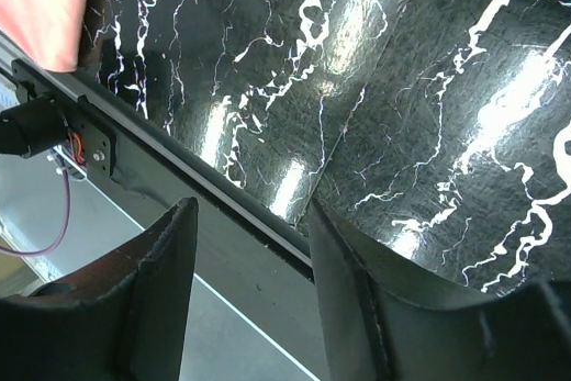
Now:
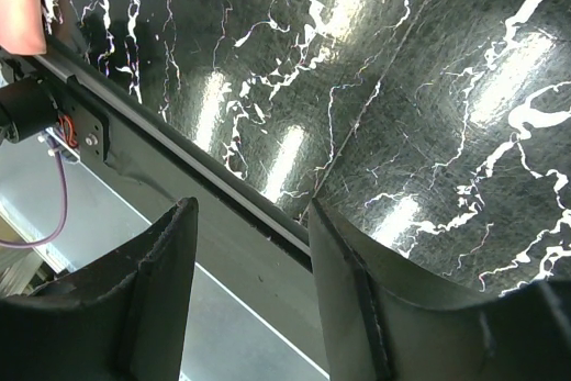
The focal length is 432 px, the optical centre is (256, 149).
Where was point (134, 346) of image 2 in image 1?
on the gripper
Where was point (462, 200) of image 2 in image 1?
[442, 196]
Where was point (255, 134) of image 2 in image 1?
[253, 143]
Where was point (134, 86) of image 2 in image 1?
[141, 102]
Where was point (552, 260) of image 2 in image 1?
[526, 250]
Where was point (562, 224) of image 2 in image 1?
[532, 214]
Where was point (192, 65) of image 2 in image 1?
[195, 80]
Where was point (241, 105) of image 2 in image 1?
[239, 116]
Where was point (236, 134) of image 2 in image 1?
[235, 144]
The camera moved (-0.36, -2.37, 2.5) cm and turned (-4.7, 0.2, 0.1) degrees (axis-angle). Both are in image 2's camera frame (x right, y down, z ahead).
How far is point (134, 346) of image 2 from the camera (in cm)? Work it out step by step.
In image 1: it moves with the camera, so can't triangulate
Depth by eye ~ 7.4 cm
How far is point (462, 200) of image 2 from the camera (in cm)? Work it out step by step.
In image 1: (442, 196)
Lens distortion: small
With the camera's turn undone = (442, 196) rotated by (4.7, -0.2, -0.1) degrees = (439, 160)
Shift in y = 160 - 200 = -40 px
Pixels from centre = 160 - 149 = 11 px
Depth = (focal length * move down - pixels from centre * move ahead) / shift = (432 * (-2.37) - 11 * 2.5) / (-40) = (-1023.84 - 27.5) / (-40) = -1051.34 / (-40) = 26.3 cm
